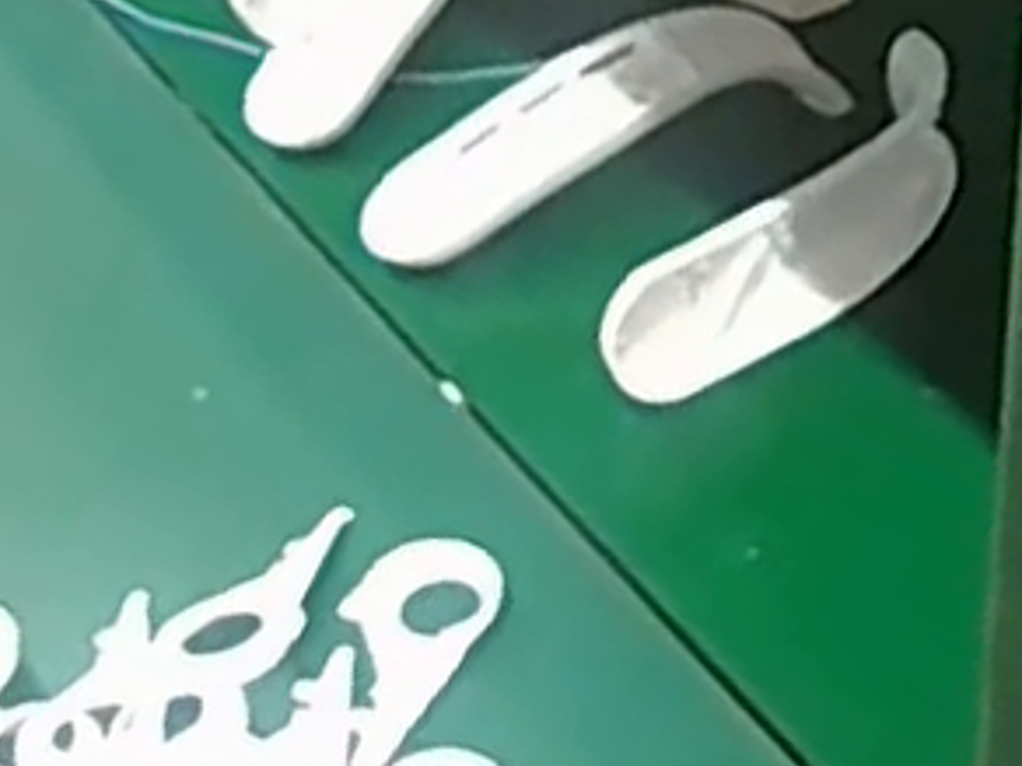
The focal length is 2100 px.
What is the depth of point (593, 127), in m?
0.808
